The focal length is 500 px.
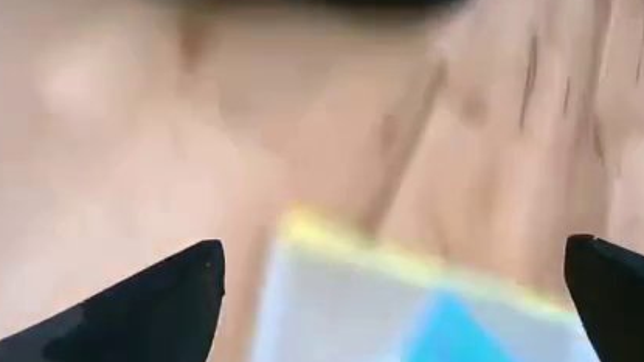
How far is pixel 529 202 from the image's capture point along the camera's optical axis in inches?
13.27

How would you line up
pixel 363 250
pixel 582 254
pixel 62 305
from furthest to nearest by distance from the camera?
pixel 363 250 > pixel 62 305 > pixel 582 254

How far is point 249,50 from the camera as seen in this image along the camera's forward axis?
0.894ft

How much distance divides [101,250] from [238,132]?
0.275ft

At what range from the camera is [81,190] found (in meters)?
0.217

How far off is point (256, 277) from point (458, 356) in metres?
0.124

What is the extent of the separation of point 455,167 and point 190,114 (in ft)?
0.541

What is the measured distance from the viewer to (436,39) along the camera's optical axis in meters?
0.341

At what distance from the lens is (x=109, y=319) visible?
71 mm

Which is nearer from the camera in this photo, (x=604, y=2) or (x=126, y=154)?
(x=126, y=154)

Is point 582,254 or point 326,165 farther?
point 326,165

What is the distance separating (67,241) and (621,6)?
1.710ft

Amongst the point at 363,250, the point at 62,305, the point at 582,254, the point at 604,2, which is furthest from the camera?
the point at 604,2

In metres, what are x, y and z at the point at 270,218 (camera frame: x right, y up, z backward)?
(-0.025, -0.018, -0.250)

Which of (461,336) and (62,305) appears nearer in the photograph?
(62,305)

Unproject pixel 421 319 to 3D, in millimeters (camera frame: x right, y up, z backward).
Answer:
(54, -75, -272)

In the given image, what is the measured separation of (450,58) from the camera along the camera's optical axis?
0.343m

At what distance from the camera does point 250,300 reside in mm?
235

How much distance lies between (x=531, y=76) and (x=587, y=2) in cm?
14.0

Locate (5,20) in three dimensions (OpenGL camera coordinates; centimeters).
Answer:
(-13.6, 6.9, -22.3)

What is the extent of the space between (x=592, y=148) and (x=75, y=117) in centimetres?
36.1

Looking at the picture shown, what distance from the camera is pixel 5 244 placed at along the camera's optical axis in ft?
0.655

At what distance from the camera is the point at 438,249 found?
0.954ft
